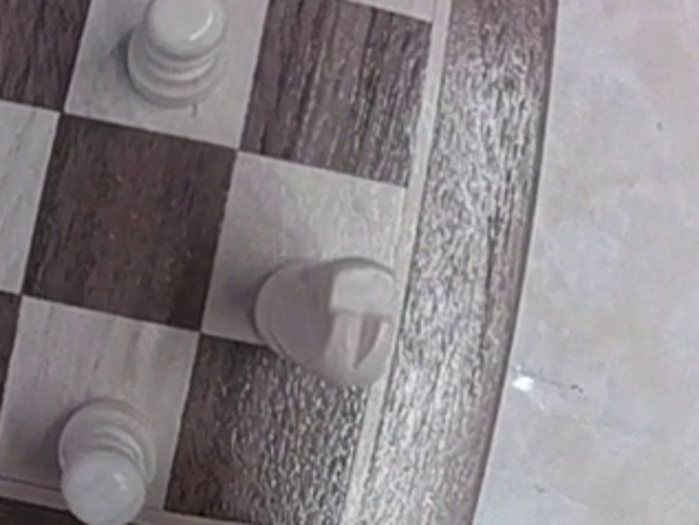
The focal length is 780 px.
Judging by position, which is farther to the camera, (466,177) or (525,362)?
(525,362)

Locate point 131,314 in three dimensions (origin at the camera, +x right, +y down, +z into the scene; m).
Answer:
(-0.035, 0.009, 0.122)

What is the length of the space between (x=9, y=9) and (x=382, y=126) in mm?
67

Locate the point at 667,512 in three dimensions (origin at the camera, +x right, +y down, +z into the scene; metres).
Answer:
(0.080, 0.062, 0.177)

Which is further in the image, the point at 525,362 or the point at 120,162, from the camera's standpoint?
the point at 525,362

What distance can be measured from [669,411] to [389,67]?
108 mm

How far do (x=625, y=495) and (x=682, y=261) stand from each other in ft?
0.185

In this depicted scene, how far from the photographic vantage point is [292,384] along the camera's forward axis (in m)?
0.128

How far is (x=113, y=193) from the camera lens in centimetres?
12.1

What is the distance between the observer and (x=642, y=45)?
0.580 ft

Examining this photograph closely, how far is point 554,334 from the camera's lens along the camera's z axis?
169 millimetres

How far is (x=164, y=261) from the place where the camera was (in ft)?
0.404

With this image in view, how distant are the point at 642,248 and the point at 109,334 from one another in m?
0.121

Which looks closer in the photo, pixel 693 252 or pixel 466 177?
pixel 466 177

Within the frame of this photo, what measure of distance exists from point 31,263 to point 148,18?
0.045 metres

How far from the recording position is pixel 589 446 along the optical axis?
17.1 centimetres

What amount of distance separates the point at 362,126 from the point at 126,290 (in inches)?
1.90

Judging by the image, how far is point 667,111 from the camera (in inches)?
7.01

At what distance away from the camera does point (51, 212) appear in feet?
0.388

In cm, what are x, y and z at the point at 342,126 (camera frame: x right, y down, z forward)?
(-0.1, -2.3, 13.1)

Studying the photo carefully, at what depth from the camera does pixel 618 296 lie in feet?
0.568
